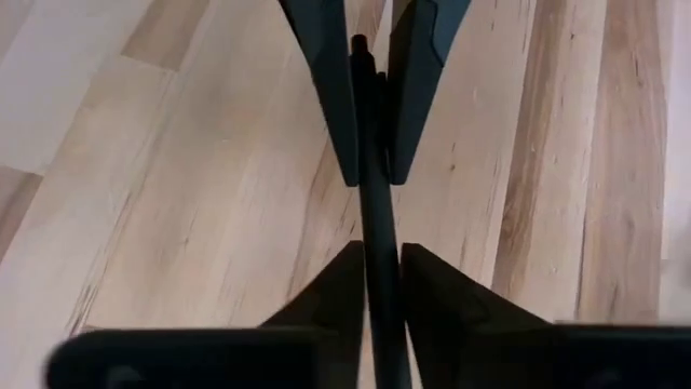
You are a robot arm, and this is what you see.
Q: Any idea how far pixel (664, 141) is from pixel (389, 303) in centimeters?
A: about 20.8 cm
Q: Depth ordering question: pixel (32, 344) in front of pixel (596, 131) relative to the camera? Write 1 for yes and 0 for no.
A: 1
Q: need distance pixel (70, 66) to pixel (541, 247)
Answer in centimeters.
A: about 25.9 cm
